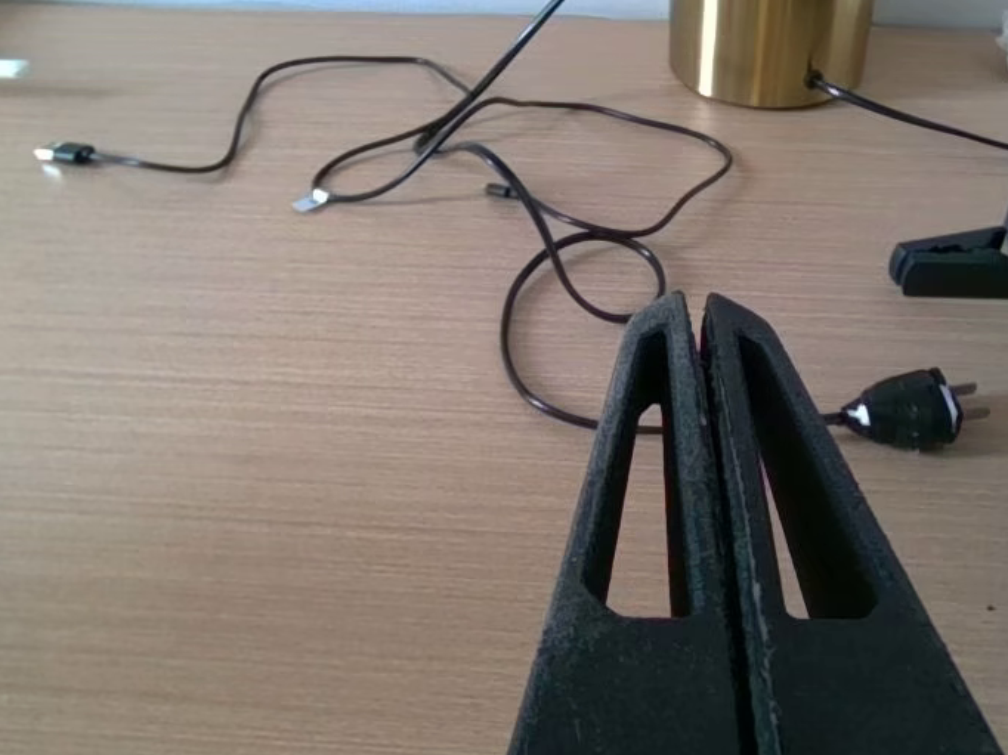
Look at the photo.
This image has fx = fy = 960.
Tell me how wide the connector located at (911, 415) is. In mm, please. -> 31 mm
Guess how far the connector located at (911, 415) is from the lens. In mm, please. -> 370 mm
